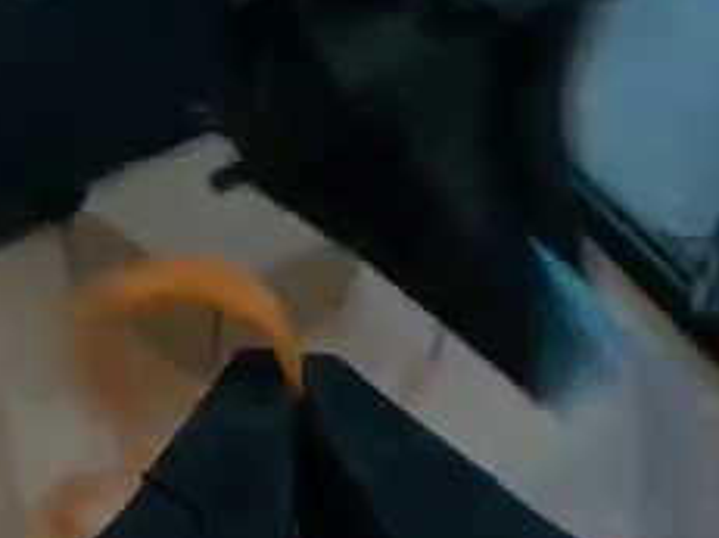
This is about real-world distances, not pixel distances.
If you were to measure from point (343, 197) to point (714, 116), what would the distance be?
2.448 metres

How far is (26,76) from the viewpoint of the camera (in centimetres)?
14.0

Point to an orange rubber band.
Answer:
(188,281)

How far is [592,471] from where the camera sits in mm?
463

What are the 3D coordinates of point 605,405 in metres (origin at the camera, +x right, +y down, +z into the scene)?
(0.111, 0.063, 0.499)

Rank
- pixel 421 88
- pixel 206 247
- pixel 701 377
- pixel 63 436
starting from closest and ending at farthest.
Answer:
1. pixel 421 88
2. pixel 63 436
3. pixel 206 247
4. pixel 701 377

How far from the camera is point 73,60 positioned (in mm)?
147

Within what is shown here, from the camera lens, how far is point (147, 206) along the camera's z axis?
485 mm

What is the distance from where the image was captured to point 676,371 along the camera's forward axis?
530 millimetres

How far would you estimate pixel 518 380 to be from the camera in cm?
20.2

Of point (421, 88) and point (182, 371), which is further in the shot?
point (182, 371)

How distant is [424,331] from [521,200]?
330 millimetres

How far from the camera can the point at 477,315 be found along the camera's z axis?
19.7 cm

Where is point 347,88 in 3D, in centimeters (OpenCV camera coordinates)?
(-0.3, -2.9, 16.4)

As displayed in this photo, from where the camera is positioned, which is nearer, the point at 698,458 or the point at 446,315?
the point at 446,315

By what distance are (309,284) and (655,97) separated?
2.207 m

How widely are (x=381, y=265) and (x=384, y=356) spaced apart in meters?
0.301

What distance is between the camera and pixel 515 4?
188mm
